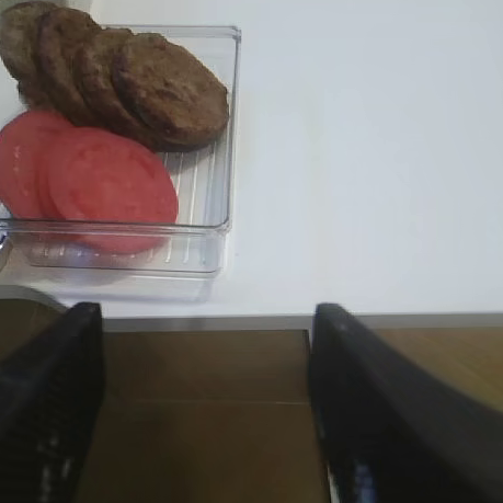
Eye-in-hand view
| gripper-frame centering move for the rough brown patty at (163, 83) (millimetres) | 29 to the left and 27 up |
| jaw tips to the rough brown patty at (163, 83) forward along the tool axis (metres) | 0.278 |
